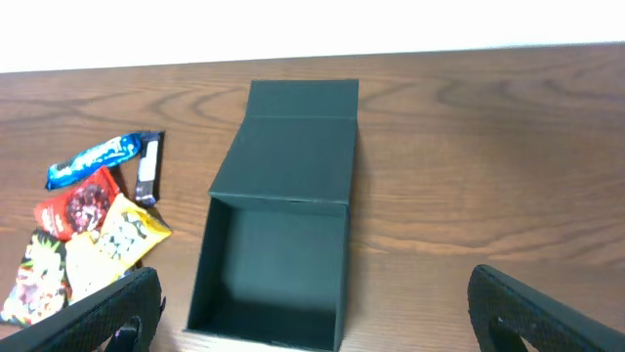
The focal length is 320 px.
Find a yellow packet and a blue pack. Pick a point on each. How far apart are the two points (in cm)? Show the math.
Yellow packet: pixel (133, 230), depth ≈ 50.3 cm
Blue pack: pixel (115, 151), depth ≈ 56.6 cm
Difference across the image ≈ 14.7 cm
Depth difference = 56.6 − 50.3 = 6.3 cm
Distance = √(difference across the image² + depth difference²) = √(14.7² + 6.3²) = 16.0 cm
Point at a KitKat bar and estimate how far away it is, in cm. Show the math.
Position in the image: (70, 214)
Edges: (45, 229), (117, 187)
Size in pixels = √((117 − 45)² + (229 − 187)²) = 83 px
Real size ≈ 13.6 cm
Distance = focal length × real size / size in pixels = 320 × 13.6 / 83 = 52.4 cm
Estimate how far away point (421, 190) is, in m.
0.486
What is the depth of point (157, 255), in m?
0.524
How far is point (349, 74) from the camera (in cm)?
57.1
